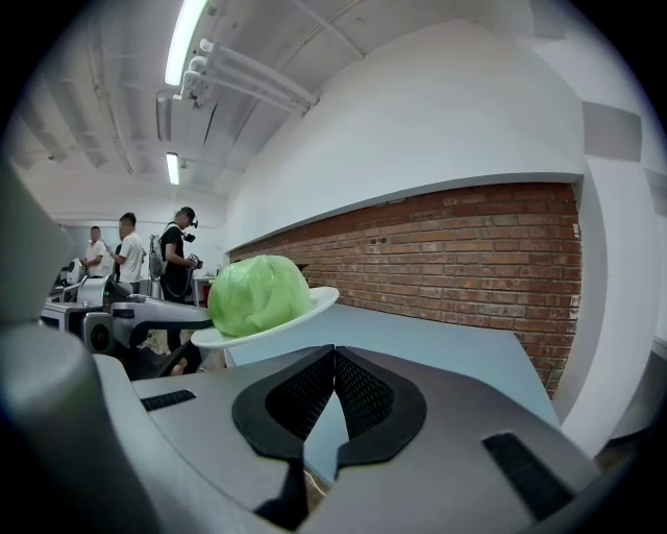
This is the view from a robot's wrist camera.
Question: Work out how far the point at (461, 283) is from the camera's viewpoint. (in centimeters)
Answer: 61.0 cm

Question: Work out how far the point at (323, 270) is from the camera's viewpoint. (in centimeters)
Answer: 124.9 cm

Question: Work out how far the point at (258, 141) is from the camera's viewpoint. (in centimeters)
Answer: 197.6 cm

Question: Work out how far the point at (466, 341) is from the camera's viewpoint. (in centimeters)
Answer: 44.8 cm

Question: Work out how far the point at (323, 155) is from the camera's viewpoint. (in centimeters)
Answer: 107.4 cm

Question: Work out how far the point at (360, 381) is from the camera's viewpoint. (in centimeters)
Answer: 7.7 cm

